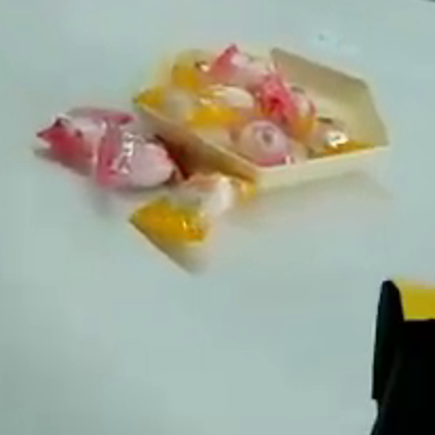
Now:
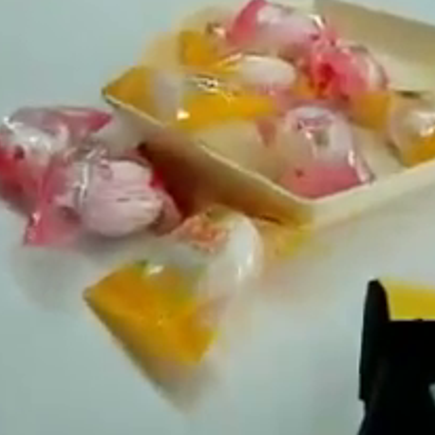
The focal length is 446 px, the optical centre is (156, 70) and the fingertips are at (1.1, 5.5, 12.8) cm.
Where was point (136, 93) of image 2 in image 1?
[156, 103]
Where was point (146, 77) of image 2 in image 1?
[161, 93]
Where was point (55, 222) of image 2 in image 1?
[110, 177]
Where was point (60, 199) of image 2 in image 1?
[115, 163]
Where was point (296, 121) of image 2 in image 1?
[253, 128]
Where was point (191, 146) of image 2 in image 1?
[192, 137]
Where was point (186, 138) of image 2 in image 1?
[190, 132]
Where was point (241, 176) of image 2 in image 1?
[222, 154]
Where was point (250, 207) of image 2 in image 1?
[225, 172]
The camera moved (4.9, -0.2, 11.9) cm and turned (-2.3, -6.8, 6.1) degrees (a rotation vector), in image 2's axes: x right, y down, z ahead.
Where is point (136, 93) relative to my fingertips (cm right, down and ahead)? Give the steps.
In image 1: (156, 103)
Lens distortion: small
With the camera's turn undone = (156, 103) rotated by (2.3, 6.8, -6.1) degrees = (212, 82)
Disparity in x = 212 - 136 = 76 px
Pixels from centre = 212 - 156 = 56 px
Depth = (focal length * move right - pixels from centre * move ahead) / disparity = (446 * 4.9 - 56 * 11.9) / 76 = (2185.4 - 666.4) / 76 = 1519 / 76 = 20.0 cm
Right of the camera = (x - centre x) * depth / focal length = (136 - 156) * 20.0 / 446 = -0.9 cm
Down from the camera = (y - centre y) * depth / focal length = (93 - 70) * 20.0 / 446 = 1.0 cm
From the fingertips = (right, down, depth) - fingertips = (-0.9, 1.0, 20.0) - (1.1, 5.5, 12.8) = (-2.0, -4.5, 7.2) cm
Is that point where the fingertips would close? no
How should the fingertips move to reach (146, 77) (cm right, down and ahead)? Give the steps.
In image 1: (161, 93)
Lens distortion: small
With the camera's turn undone = (161, 93) rotated by (2.3, 6.8, -6.1) degrees = (216, 72)
Disparity in x = 216 - 146 = 70 px
Pixels from centre = 216 - 156 = 60 px
Depth = (focal length * move right - pixels from centre * move ahead) / disparity = (446 * 4.9 - 60 * 11.9) / 70 = (2185.4 - 714) / 70 = 1471.4 / 70 = 21.0 cm
Right of the camera = (x - centre x) * depth / focal length = (146 - 156) * 21.0 / 446 = -0.5 cm
Down from the camera = (y - centre y) * depth / focal length = (77 - 70) * 21.0 / 446 = 0.3 cm
From the fingertips = (right, down, depth) - fingertips = (-0.5, 0.3, 21.0) - (1.1, 5.5, 12.8) = (-1.6, -5.2, 8.2) cm
Is that point where the fingertips would close? no
